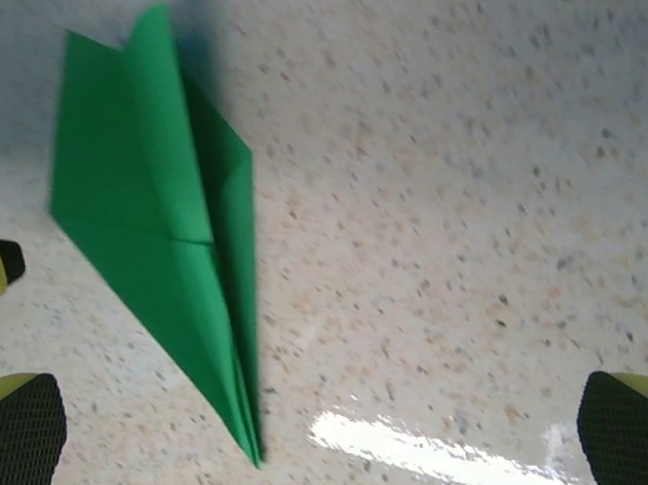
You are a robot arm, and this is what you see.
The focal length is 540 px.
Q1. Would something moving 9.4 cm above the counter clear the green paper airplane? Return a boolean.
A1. True

